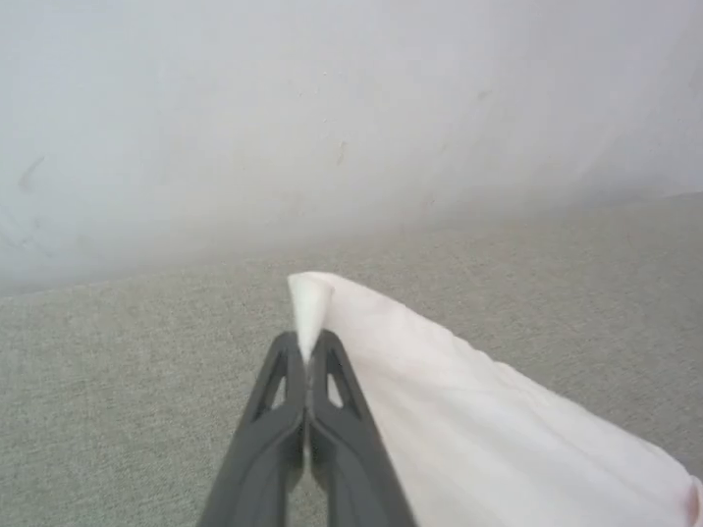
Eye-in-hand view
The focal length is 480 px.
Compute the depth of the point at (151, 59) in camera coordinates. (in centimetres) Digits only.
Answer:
28.1
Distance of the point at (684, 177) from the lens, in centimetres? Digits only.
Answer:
62.6
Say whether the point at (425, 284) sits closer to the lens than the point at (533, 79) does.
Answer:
yep
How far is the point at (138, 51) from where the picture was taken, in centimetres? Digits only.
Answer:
27.5
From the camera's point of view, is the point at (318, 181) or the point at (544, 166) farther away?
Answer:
point at (544, 166)
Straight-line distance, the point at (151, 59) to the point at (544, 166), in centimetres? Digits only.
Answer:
38.4
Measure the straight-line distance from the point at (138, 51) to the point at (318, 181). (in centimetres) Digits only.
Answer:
16.6
